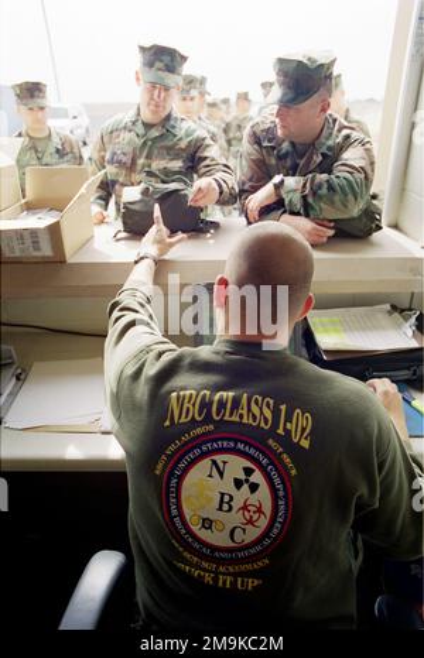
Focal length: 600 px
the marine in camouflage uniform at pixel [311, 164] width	1.6 ft
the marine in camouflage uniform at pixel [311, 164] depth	5.3 ft
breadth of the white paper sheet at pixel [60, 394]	0.6 ft
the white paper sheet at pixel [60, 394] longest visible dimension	0.9 ft
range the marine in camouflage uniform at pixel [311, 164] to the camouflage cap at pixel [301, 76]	0.8 ft
